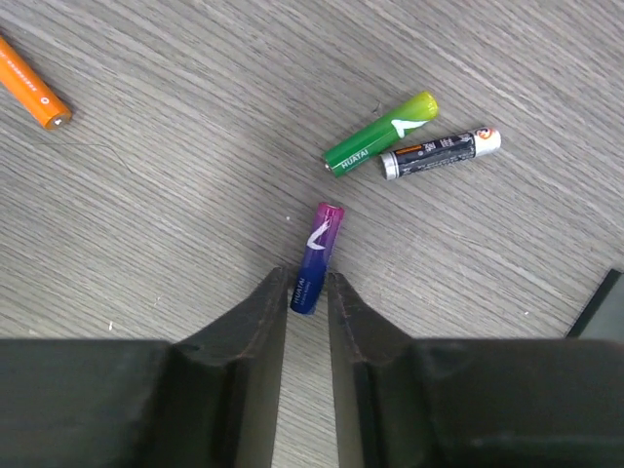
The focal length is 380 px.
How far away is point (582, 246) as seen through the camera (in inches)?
5.97

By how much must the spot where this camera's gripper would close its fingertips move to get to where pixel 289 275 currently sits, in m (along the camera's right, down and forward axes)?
(-0.007, -0.001, 0.002)

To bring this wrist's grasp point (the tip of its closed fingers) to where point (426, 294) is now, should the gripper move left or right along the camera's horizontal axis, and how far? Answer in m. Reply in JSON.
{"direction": "right", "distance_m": 0.049}

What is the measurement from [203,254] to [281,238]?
0.031 m

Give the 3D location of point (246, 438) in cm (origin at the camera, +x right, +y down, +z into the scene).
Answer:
(-1.2, 3.5, 6.5)

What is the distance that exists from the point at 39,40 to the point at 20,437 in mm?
149

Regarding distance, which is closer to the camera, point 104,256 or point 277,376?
point 277,376

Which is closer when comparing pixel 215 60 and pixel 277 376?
pixel 277 376

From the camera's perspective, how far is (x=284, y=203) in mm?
145

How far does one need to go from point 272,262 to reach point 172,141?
5.8cm

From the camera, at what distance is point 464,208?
0.147 meters

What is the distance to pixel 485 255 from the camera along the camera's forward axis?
5.96 inches

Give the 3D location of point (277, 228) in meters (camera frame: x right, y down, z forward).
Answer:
(-0.014, -0.002, 0.147)

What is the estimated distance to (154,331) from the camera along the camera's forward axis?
0.155 meters

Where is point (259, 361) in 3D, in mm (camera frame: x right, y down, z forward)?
(-9, 22, 67)

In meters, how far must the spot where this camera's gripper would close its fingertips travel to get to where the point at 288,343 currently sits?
0.030

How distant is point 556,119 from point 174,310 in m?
0.164

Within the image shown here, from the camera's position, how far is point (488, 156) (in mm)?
143

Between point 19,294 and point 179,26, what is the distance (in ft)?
0.396

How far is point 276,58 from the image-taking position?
0.134m

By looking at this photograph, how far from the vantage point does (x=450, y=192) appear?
146 mm

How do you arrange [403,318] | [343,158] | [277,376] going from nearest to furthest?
[277,376] < [343,158] < [403,318]

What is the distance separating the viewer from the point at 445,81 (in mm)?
137

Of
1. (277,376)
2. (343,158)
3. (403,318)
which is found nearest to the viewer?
(277,376)

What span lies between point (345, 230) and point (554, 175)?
83mm

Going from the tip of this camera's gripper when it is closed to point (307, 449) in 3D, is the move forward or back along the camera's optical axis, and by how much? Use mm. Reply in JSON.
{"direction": "forward", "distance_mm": 20}
